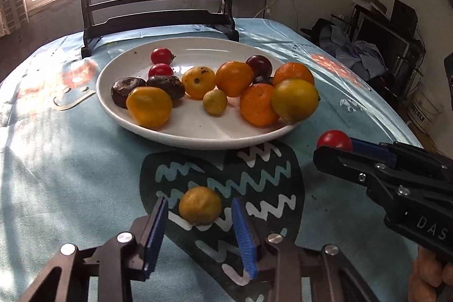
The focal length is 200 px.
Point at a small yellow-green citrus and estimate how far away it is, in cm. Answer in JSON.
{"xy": [199, 205], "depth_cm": 12.2}
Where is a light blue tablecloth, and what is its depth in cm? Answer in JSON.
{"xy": [40, 172], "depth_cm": 14.5}
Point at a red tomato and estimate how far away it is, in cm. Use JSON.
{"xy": [334, 139], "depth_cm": 11.1}
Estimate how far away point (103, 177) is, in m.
0.15
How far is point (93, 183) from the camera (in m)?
0.15
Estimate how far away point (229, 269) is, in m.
0.11
